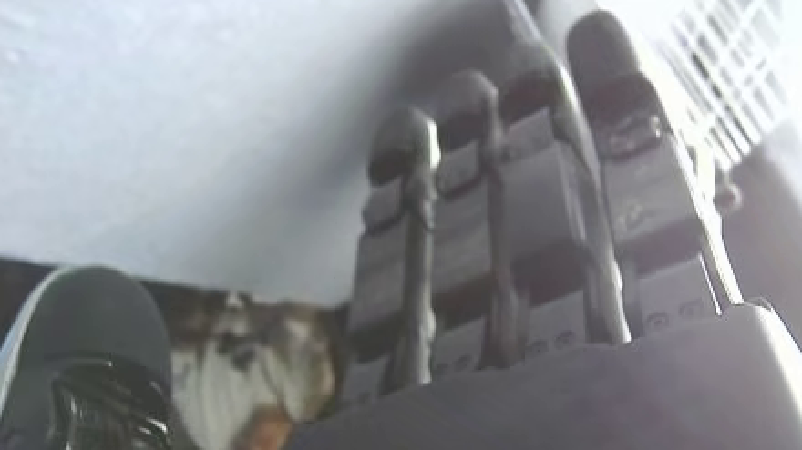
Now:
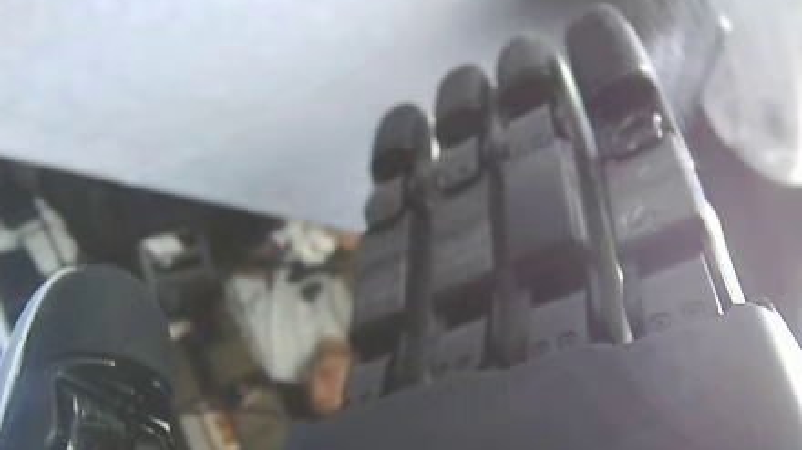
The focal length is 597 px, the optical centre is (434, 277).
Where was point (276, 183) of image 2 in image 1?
[191, 254]
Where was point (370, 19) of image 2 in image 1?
[267, 102]
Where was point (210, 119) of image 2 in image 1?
[117, 197]
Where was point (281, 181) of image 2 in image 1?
[196, 252]
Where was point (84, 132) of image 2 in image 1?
out of view
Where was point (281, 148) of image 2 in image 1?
[193, 221]
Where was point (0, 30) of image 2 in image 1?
out of view
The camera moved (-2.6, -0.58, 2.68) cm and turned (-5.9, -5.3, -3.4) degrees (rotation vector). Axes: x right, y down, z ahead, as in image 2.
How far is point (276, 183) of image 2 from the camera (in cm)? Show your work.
Same point in image 1: (191, 254)
Lens distortion: small
Without the rotation = (191, 254) rotated by (5.9, 5.3, 3.4) degrees = (255, 181)
Shift in x = 255 - 276 = -21 px
Pixels from centre = 255 - 434 = -179 px
Depth = (focal length · move right - pixels from centre · move ahead) / shift = (597 · (-2.6) - (-179) · 2.68) / (-21) = (-1552.2 - (-479.72)) / (-21) = -1072.48 / (-21) = 51.1 cm
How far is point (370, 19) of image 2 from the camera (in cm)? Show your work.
Same point in image 1: (267, 102)
Lens distortion: small
Without the rotation = (267, 102) rotated by (5.9, 5.3, 3.4) degrees = (333, 29)
Shift in x = 333 - 370 = -37 px
Pixels from centre = 333 - 434 = -101 px
Depth = (focal length · move right - pixels from centre · move ahead) / shift = (597 · (-2.6) - (-101) · 2.68) / (-37) = (-1552.2 - (-270.68)) / (-37) = -1281.52 / (-37) = 34.6 cm
